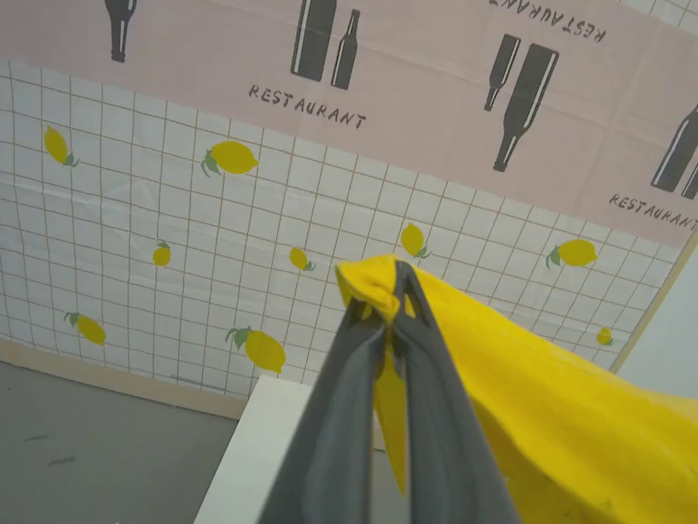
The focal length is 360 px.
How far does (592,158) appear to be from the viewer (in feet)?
1.743

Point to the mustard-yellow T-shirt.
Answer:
(566, 407)

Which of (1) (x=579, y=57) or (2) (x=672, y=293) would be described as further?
(2) (x=672, y=293)

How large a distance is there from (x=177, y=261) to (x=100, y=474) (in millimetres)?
405

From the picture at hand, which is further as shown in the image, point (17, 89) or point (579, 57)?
point (17, 89)

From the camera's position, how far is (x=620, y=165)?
0.532 m

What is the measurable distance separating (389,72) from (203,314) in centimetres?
53.7

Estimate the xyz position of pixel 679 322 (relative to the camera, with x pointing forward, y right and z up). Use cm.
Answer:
(83.2, 83.8, -15.7)

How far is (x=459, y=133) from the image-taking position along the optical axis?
53.2cm

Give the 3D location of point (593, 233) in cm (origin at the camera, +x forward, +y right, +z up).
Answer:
(57.9, 42.0, 4.9)

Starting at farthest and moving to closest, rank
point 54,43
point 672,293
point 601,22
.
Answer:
point 672,293
point 54,43
point 601,22

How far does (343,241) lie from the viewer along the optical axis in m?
0.616

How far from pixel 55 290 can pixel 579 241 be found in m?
0.965

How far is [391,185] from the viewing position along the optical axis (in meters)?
0.572

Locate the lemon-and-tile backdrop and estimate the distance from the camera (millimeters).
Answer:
(201,240), 634 millimeters

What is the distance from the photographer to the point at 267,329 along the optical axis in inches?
27.57

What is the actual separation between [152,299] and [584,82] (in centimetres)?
81.5

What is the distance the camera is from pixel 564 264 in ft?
1.988

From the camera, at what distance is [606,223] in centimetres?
57.2
